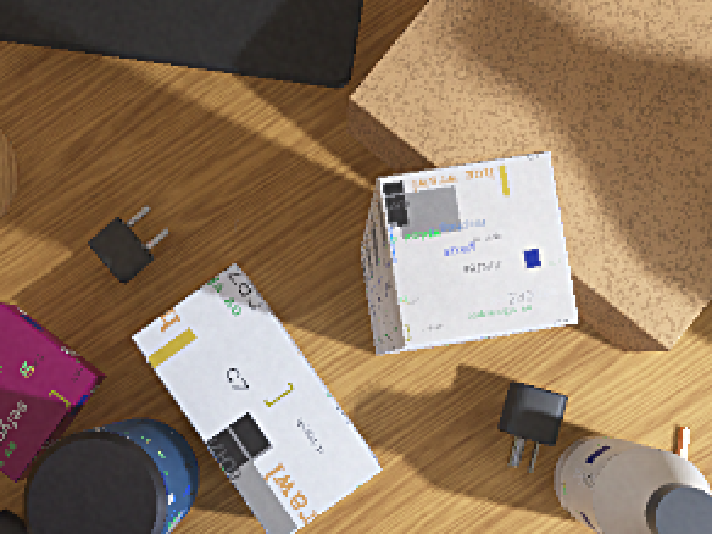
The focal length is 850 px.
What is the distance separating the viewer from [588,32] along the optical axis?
0.484 m

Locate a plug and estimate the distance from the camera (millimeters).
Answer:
(125, 247), 516 millimeters

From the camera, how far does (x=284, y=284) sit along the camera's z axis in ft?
1.761

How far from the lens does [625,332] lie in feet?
1.627

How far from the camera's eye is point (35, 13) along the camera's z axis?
541 millimetres

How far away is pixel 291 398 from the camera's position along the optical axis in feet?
1.521

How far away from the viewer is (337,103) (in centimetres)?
55.1

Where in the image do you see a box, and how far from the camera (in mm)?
(13, 391), 498 mm

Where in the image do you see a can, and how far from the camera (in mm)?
[108, 496], 412 mm
